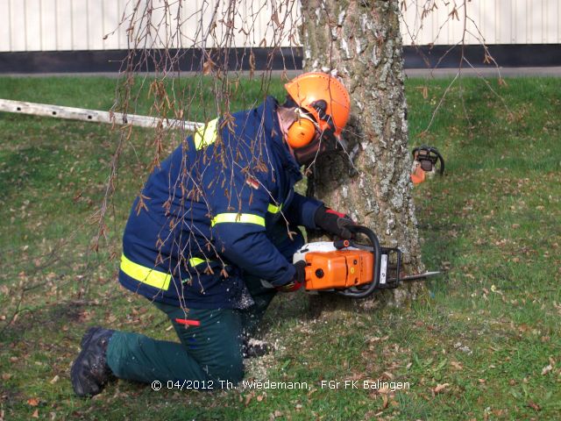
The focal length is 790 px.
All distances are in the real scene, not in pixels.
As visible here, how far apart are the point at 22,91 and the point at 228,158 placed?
31.9 feet

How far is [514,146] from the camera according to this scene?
10086 millimetres

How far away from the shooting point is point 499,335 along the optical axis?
4660mm

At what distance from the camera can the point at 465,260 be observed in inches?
245

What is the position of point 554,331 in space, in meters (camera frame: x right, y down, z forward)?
(1.62, 0.71, 4.69)

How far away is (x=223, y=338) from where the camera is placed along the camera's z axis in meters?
4.57

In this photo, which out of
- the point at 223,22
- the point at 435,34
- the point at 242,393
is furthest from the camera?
the point at 435,34

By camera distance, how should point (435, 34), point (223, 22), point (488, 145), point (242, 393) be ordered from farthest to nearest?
point (435, 34)
point (488, 145)
point (242, 393)
point (223, 22)

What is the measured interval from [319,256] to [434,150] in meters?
3.99

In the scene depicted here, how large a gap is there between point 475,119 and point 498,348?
6808 mm

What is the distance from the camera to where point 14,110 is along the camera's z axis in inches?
454

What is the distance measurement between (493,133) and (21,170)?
20.4 feet

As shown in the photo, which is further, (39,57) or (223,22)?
(39,57)

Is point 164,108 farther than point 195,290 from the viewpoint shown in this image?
No

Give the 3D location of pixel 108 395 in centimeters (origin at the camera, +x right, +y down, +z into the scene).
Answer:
(-103, 110, 471)

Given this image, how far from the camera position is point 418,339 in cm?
472

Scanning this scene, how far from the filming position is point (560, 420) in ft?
12.8

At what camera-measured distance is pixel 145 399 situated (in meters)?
4.58

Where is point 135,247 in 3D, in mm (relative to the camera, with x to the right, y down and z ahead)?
(-828, 213, 4512)

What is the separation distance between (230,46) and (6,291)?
4.23m

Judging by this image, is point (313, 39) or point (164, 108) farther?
point (313, 39)

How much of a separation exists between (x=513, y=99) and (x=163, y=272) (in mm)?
7976

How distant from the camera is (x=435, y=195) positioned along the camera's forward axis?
863 centimetres
